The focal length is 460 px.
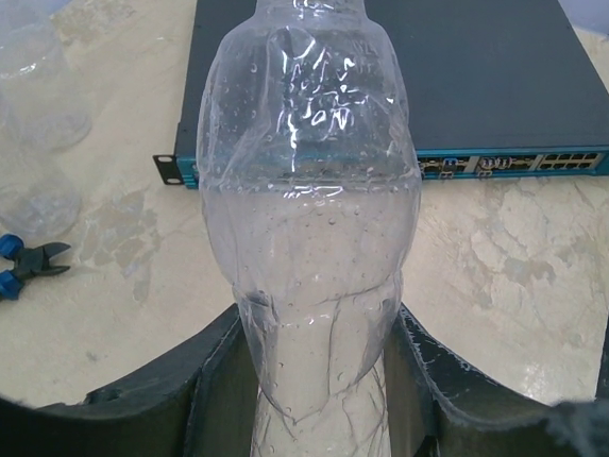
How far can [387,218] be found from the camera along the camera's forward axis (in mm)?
96

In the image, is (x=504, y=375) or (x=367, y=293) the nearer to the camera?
(x=367, y=293)

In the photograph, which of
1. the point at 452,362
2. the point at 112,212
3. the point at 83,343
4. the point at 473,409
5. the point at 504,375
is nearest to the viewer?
the point at 473,409

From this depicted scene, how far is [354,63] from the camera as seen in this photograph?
9.7 centimetres

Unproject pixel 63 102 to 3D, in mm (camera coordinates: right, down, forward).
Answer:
(-226, -119, 453)

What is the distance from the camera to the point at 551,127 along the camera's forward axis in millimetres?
433

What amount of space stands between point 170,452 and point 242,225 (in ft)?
0.14

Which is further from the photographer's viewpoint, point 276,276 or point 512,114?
point 512,114

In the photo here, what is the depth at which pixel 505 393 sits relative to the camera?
7.3 cm

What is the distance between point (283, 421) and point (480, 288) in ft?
1.05

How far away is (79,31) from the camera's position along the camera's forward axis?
22.88 inches

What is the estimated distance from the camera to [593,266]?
0.40 m

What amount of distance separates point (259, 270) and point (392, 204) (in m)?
0.03

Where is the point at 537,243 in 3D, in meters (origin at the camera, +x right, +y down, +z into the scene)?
(0.220, 0.014, 0.414)

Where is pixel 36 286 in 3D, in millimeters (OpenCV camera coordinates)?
(-222, 48, 402)

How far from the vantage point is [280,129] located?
0.307 feet

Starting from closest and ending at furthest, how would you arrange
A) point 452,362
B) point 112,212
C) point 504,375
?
point 452,362, point 504,375, point 112,212

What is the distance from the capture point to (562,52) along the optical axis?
1.619 feet

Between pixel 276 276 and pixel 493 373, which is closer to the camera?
pixel 276 276

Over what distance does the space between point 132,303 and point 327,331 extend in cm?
32.7

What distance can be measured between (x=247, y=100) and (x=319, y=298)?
4.4 cm

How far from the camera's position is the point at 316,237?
95 millimetres
